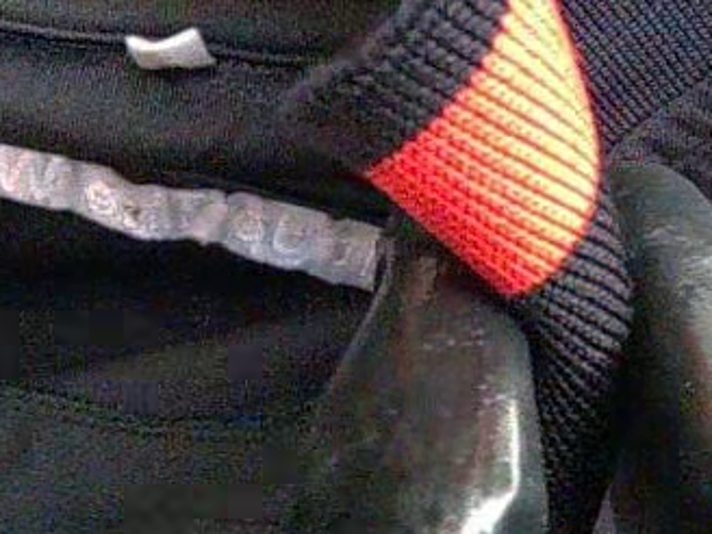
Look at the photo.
Looking at this photo, is the point at column 202, row 92 or the point at column 561, row 94 farther from where the picture was taken? Format: JSON
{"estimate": "point at column 202, row 92"}

What is the direct line distance between the point at column 561, row 94 and the point at column 320, row 192? [inches] Format: JSON
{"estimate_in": 2.6}

Which has the larger distance to the camera, the point at column 511, row 344 or the point at column 320, row 192? Format: JSON
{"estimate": "point at column 320, row 192"}

